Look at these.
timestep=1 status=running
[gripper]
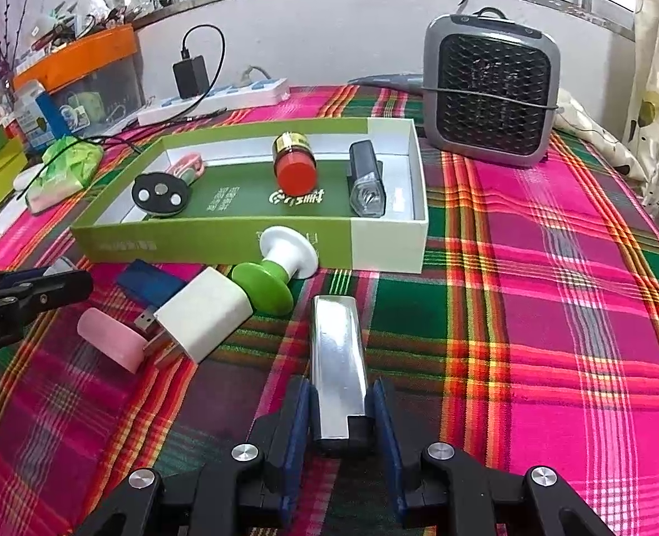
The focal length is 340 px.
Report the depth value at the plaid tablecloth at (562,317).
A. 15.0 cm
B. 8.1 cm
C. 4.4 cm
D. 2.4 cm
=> A
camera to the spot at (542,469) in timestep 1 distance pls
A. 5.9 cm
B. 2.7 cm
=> A
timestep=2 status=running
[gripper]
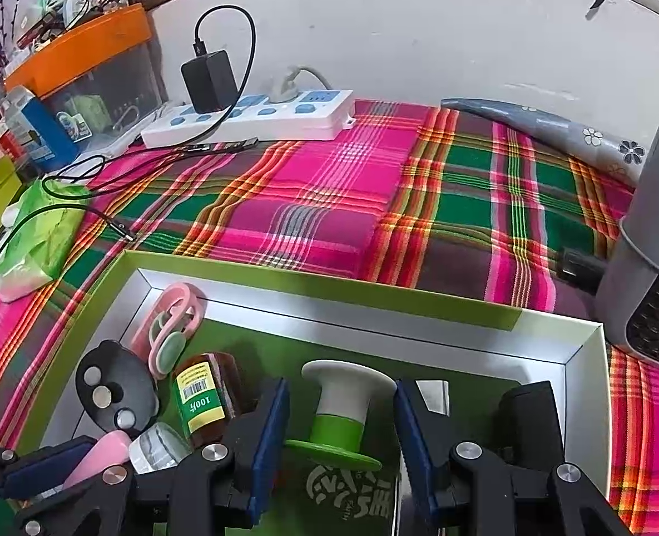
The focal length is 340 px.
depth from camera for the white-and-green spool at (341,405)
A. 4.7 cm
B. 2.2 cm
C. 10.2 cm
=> C
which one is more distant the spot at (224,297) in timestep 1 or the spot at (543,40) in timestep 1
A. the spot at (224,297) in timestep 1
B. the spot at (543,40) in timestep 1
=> B
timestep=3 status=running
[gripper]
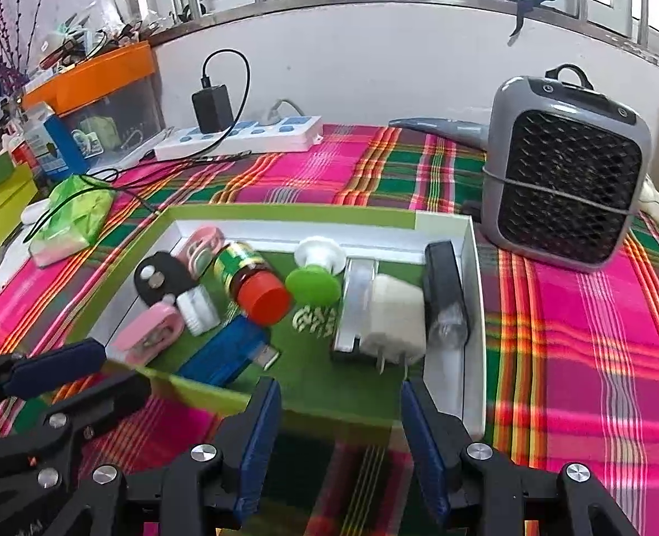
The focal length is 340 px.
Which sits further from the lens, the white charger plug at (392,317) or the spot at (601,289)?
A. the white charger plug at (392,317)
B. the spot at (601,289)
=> B
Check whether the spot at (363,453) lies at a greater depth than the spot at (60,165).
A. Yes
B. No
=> B
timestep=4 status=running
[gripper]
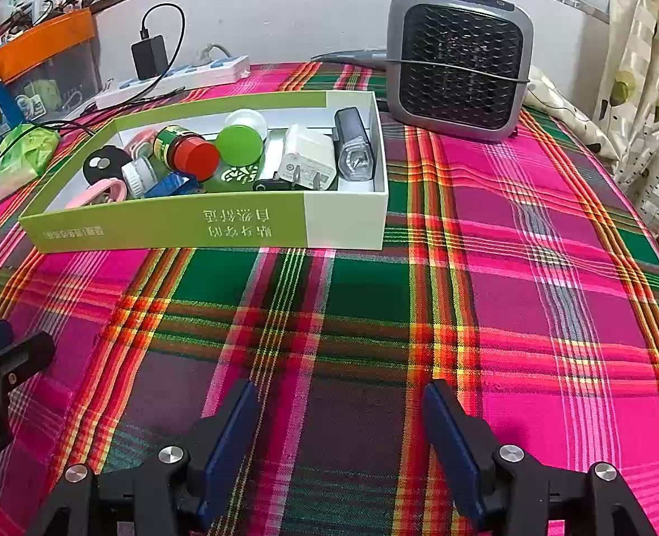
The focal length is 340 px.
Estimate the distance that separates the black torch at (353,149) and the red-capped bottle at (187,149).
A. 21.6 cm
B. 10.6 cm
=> B
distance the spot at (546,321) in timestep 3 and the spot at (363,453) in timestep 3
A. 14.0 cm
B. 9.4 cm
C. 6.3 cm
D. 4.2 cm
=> A
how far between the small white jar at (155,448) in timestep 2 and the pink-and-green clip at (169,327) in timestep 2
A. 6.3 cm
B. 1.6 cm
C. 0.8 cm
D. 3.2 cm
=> A
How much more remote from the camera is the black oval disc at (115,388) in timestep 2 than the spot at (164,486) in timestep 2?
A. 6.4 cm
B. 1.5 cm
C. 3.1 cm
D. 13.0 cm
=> A
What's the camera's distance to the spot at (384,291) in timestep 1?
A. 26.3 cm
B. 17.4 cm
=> B
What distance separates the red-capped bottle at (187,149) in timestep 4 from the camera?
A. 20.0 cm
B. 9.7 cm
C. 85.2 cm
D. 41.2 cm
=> A
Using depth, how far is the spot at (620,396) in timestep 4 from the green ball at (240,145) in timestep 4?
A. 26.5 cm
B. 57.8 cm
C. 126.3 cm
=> A
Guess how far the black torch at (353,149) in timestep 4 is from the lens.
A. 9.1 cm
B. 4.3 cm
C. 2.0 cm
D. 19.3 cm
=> D
